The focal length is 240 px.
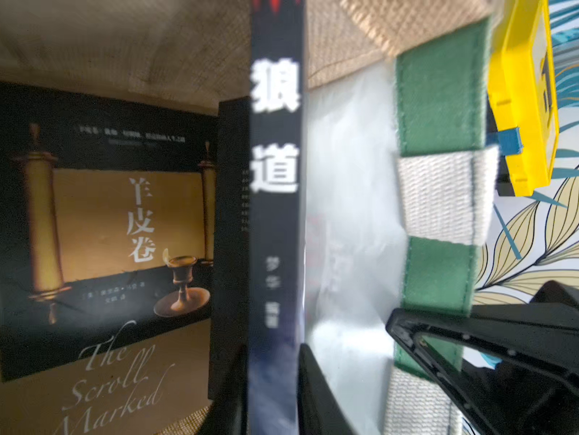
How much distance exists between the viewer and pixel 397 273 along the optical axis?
13.2cm

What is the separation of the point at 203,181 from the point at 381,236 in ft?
0.37

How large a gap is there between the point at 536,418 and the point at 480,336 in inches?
1.49

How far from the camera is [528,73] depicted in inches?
15.67

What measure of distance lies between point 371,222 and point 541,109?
0.55 m

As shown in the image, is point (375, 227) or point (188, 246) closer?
point (375, 227)

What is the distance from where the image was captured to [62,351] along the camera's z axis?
0.12 metres

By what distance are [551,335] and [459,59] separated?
0.379 ft

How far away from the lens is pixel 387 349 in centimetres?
14.3

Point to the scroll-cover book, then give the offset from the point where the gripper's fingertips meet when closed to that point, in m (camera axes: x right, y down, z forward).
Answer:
[93, 225], offset (-0.097, -0.046, 0.027)

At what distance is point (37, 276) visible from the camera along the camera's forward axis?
0.11 meters

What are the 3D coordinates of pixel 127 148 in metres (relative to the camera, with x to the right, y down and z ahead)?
(-0.091, -0.036, 0.129)

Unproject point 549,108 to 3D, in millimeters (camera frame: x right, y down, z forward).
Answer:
(507, -199, 516)

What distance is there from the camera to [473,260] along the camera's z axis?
4.46 inches

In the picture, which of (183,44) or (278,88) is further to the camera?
(183,44)

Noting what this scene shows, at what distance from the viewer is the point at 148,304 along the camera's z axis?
142mm

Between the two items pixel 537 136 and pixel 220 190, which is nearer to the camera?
pixel 220 190

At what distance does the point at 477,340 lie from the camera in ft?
0.39
